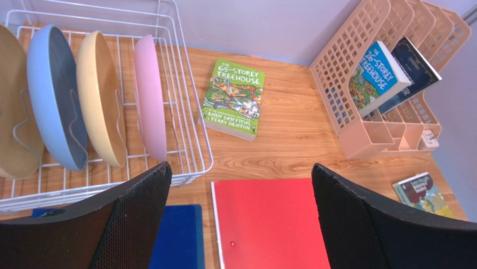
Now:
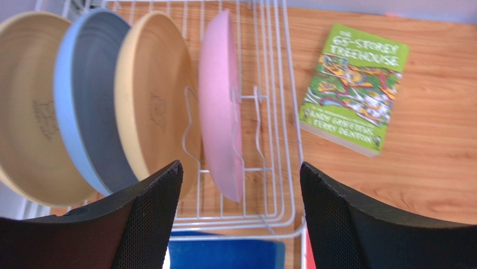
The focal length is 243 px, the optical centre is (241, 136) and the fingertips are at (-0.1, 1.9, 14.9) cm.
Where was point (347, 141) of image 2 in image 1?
[234, 130]
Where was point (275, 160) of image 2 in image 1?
[187, 148]
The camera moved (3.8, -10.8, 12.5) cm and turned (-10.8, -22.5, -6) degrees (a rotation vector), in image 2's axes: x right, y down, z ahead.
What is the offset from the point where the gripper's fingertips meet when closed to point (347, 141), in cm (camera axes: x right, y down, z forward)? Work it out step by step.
Match in image 1: (234, 130)
Lens distortion: small
Corrected for the turn = (234, 130) rotated by (10.8, 22.5, 6) degrees = (338, 85)
Disparity in y = 85 - 141 = -56 px
Pixels from centre = 85 - 136 = -51 px
Depth = (focal length × move down - pixels from centre × move ahead) / disparity = (243 × (-10.8) - (-51) × 12.5) / (-56) = (-2624.4 - (-637.5)) / (-56) = -1986.9 / (-56) = 35.5 cm
Right of the camera = (x - centre x) × depth / focal length = (347 - 241) × 35.5 / 243 = 15.5 cm
Down from the camera = (y - centre y) × depth / focal length = (141 - 136) × 35.5 / 243 = 0.7 cm
Offset = (right, down, depth) - fingertips = (15.5, 0.7, 35.5) - (-0.1, 1.9, 14.9) = (15.6, -1.2, 20.6) cm
Between the fingers? no
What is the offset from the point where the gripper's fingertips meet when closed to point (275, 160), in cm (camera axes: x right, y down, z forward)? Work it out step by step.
Match in image 1: (187, 148)
Lens distortion: small
Corrected for the turn = (187, 148) rotated by (10.8, 22.5, 6) degrees = (285, 101)
Disparity in y = 101 - 160 = -59 px
Pixels from centre = 101 - 136 = -35 px
Depth = (focal length × move down - pixels from centre × move ahead) / disparity = (243 × (-10.8) - (-35) × 12.5) / (-59) = (-2624.4 - (-437.5)) / (-59) = -2186.9 / (-59) = 37.1 cm
Right of the camera ≈ 5.1 cm
Down from the camera ≈ 3.5 cm
Offset = (right, down, depth) - fingertips = (5.1, 3.5, 37.1) - (-0.1, 1.9, 14.9) = (5.2, 1.6, 22.2) cm
Between the fingers? no
